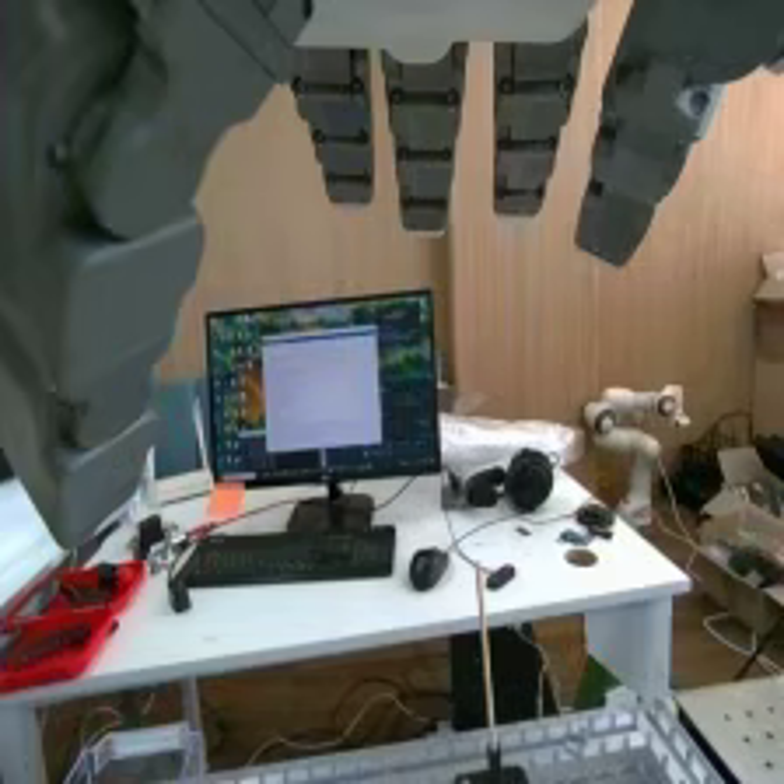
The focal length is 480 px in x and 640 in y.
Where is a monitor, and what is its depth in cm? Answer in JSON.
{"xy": [323, 390], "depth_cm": 111.2}
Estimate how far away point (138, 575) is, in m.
0.95
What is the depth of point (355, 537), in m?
1.03
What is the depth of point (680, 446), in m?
3.00
